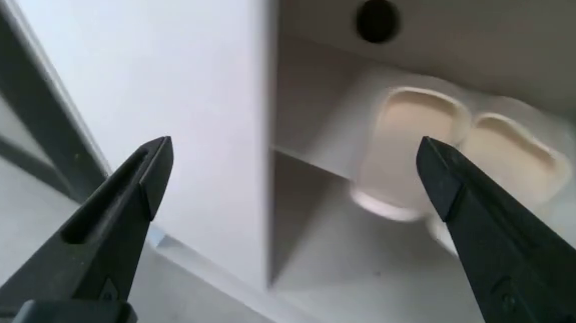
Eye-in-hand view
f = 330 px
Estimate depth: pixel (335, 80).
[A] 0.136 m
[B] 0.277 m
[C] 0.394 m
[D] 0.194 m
[C]
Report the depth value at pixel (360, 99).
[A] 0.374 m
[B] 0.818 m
[A]
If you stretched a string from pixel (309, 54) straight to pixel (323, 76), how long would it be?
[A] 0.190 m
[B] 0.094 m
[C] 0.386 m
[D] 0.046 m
[D]
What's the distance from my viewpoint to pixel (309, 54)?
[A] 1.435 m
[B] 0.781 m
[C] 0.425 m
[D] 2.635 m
[C]
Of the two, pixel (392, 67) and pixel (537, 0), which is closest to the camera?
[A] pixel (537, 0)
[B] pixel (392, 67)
[A]
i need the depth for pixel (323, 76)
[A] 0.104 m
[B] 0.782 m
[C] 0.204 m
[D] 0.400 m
[D]
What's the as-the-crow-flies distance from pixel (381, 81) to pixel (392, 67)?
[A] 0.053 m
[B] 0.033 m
[B]
